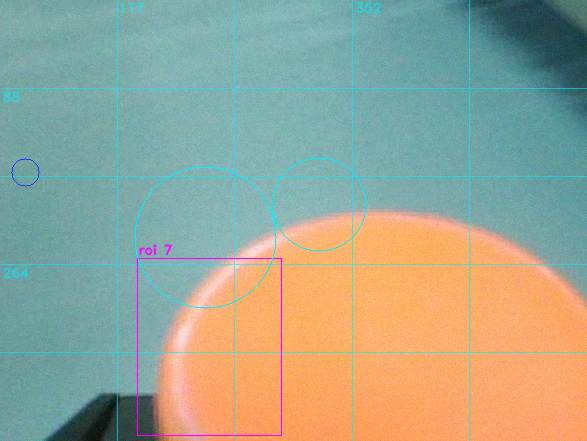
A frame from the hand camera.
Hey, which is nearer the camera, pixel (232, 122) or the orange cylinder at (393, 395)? The orange cylinder at (393, 395)
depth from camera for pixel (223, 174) Roughly 6.1 ft
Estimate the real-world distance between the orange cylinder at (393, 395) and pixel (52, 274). Roughly 5.3 ft
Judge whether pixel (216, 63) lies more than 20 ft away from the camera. No
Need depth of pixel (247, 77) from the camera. Roughly 7.0 ft
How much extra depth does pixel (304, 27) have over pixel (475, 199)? Roughly 1.6 ft
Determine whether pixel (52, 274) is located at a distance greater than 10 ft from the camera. No
